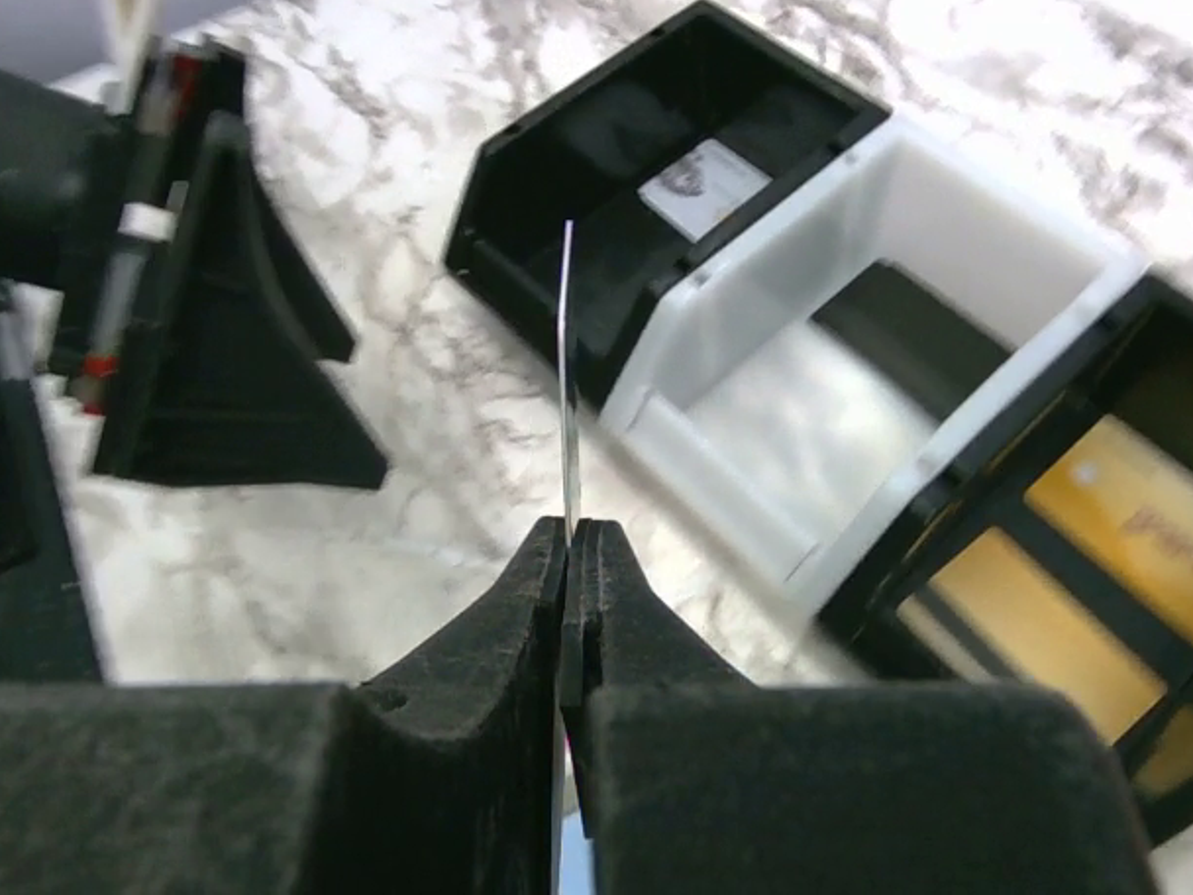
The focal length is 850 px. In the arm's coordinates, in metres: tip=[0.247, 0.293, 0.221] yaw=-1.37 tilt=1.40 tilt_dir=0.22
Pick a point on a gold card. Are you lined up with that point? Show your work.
Gold card: at (1156, 526)
Spot straight below the gripper: (636, 743)
Gap right in the image ~ 0.214 m
Gap up in the image ~ 0.076 m
Image right, in the arm's axes = (cos(yaw), sin(yaw)) = (cos(-1.37), sin(-1.37)) = (0.199, -0.980)
Image up, in the arm's axes = (-sin(yaw), cos(yaw)) = (0.980, 0.199)
Move = gap right * image right + gap up * image up = 0.214 * (0.199, -0.980) + 0.076 * (0.980, 0.199) = (0.117, -0.195) m
New position = tip + move = (0.247, 0.293) + (0.117, -0.195) = (0.364, 0.098) m
Length of the move = sqrt(0.117**2 + (-0.195)**2) = 0.227 m
Lined up (within 0.02 m)? 0.227 >= 0.02, so no
